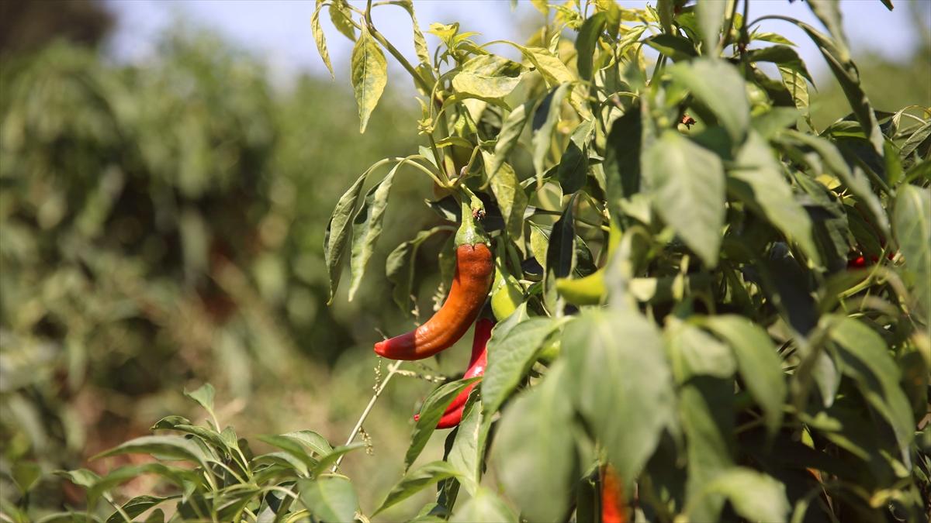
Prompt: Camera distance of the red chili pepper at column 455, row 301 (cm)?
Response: ~84.2cm

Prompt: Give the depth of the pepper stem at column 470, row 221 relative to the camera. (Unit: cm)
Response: ~82.1cm

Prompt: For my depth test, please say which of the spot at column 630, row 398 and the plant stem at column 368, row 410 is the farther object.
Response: the plant stem at column 368, row 410

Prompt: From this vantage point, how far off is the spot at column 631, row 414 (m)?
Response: ~0.576m

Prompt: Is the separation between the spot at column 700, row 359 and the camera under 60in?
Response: yes

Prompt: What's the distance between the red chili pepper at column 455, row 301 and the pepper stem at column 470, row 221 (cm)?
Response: ~5.7cm

